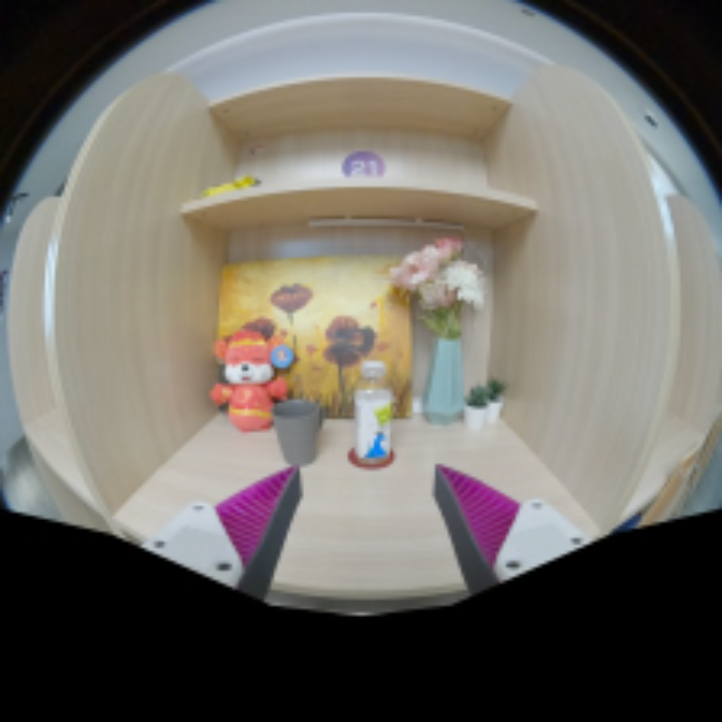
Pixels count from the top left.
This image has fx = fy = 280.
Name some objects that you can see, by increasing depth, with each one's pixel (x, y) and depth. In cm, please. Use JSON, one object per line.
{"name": "gray cup", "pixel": [294, 420], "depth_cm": 44.3}
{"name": "clear plastic bottle", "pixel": [372, 394], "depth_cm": 46.6}
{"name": "pink and white flowers", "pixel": [436, 275], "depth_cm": 55.0}
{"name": "red plush toy", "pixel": [249, 388], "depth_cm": 58.7}
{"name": "teal vase", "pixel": [443, 404], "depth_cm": 61.1}
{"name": "small potted plant", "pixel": [475, 404], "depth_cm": 61.8}
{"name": "small potted plant", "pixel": [494, 391], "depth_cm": 64.4}
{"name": "yellow flower painting", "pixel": [340, 314], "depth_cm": 67.0}

